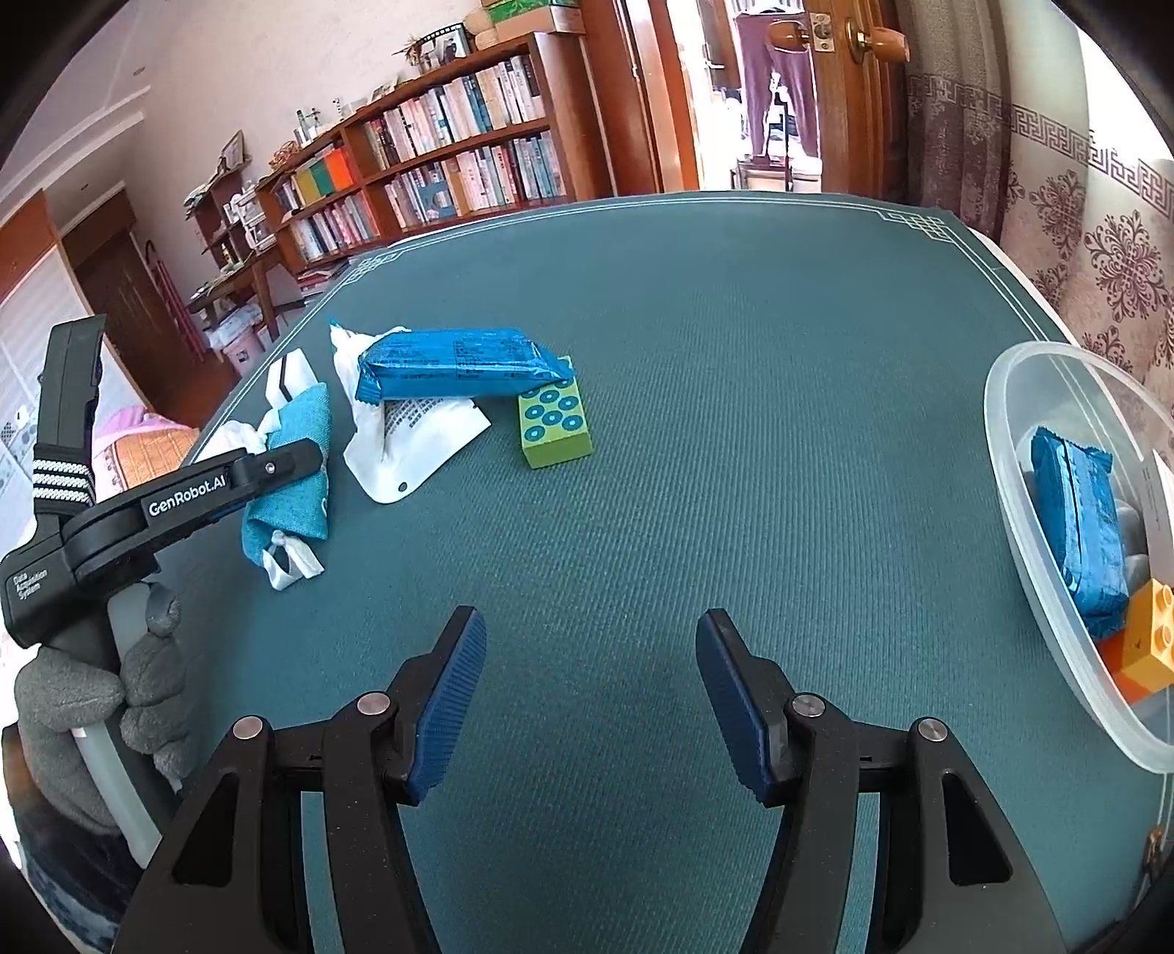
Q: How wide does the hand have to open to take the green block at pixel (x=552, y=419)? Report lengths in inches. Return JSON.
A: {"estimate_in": 1.1}
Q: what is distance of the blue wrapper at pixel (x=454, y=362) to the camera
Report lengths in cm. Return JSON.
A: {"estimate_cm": 19.3}
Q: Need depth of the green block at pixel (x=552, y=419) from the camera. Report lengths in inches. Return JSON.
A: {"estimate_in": 7.8}
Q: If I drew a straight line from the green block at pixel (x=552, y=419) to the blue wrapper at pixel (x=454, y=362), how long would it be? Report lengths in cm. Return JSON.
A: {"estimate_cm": 5.3}
